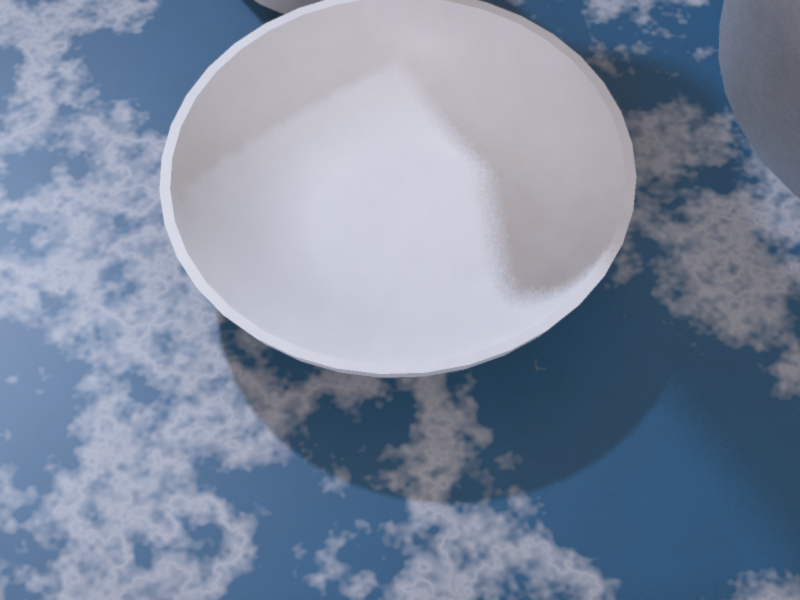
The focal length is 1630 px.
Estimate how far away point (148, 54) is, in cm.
53.0
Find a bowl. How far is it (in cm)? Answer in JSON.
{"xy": [397, 184], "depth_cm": 49.5}
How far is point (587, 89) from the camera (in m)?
0.480
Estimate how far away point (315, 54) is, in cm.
50.1
